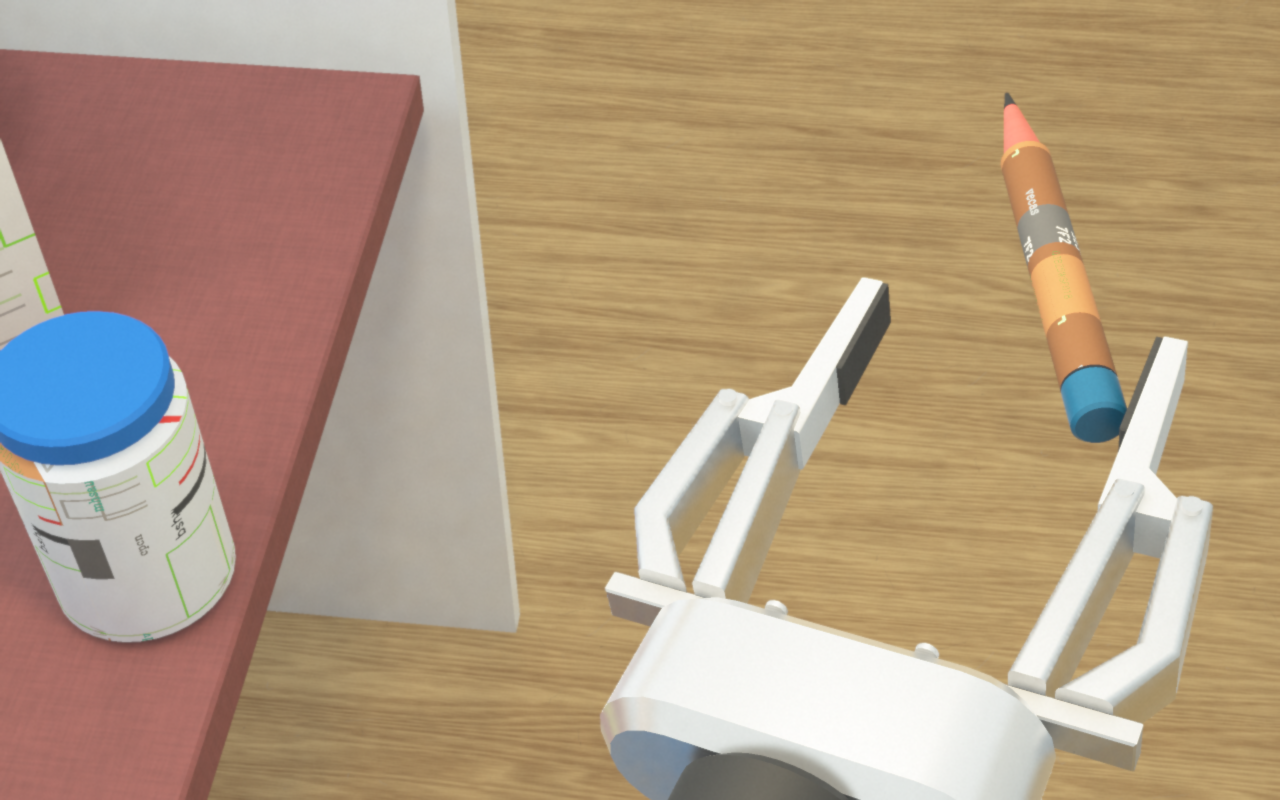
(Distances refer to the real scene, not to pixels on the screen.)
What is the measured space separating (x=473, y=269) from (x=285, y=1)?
0.236 meters

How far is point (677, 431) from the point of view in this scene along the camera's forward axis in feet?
5.544

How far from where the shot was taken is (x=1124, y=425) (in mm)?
407

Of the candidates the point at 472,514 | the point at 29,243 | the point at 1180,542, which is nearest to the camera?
the point at 1180,542

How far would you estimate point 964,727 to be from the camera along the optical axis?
341mm

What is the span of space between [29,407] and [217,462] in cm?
16.2

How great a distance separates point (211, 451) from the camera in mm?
831

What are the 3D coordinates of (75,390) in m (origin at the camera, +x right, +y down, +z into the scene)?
(-0.220, -0.004, 0.676)

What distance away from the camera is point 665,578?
0.395 meters

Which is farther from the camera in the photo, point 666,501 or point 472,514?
point 472,514

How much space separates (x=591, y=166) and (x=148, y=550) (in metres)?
1.297

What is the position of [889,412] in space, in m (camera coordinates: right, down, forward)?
(0.245, 0.012, 1.704)

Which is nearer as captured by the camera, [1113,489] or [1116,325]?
[1113,489]

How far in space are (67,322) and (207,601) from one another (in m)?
0.139

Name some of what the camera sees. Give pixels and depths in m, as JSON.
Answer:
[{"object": "jar", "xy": [112, 476], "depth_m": 0.674}]

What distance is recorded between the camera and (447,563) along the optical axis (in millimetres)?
1467

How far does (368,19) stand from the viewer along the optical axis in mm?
1059

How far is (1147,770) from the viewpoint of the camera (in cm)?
143.4
